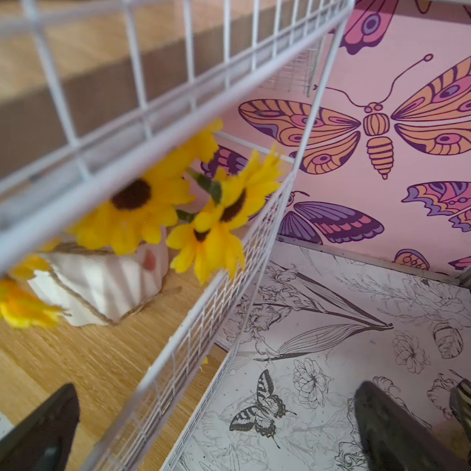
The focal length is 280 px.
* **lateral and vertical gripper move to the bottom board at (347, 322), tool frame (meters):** 0.22 to the right / 0.24 down
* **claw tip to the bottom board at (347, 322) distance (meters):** 0.45
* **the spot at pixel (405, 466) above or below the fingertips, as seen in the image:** below
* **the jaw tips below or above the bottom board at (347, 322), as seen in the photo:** below
